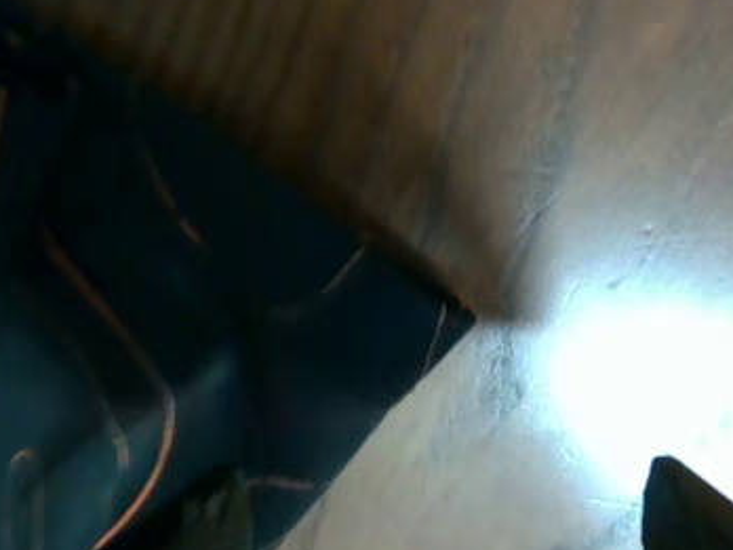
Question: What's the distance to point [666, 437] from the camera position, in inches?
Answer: I'd say 4.9in.

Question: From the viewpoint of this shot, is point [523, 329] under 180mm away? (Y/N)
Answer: Y

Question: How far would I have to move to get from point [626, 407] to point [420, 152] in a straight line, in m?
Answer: Looks like 0.061m.

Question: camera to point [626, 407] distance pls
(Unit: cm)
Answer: That's 12.3cm.

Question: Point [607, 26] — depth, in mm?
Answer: Its depth is about 102mm.

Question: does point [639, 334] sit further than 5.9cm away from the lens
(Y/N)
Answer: Y

